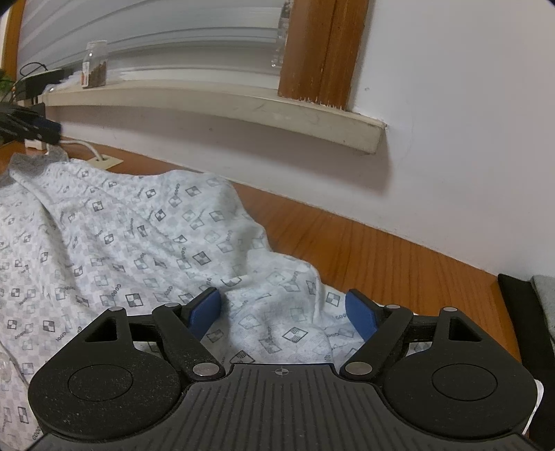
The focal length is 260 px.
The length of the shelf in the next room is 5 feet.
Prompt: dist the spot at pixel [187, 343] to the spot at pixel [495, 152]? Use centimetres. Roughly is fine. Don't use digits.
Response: twenty-nine centimetres

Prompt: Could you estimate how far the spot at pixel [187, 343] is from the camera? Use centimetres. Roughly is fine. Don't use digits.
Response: seven centimetres

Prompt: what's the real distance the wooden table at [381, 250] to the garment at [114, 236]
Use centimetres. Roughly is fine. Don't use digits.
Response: twenty-four centimetres

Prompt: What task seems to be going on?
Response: Handling or folding cloth

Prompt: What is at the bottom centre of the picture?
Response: It is a black two-fingered gripper.

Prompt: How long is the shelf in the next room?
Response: The shelf in the next room is 5 feet long.

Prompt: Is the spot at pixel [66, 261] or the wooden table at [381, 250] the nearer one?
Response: the spot at pixel [66, 261]

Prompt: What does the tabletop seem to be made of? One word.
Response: Wood

